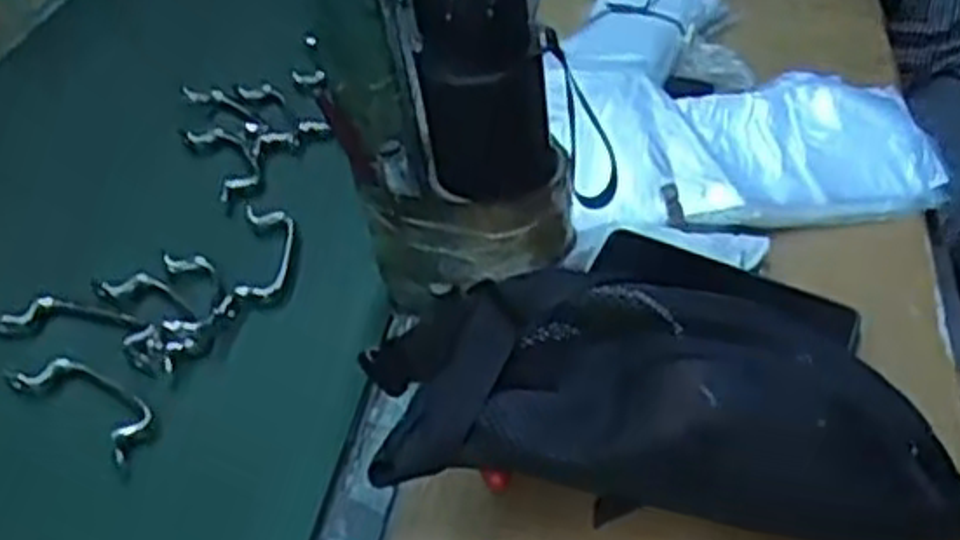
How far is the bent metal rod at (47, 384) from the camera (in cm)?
65.0
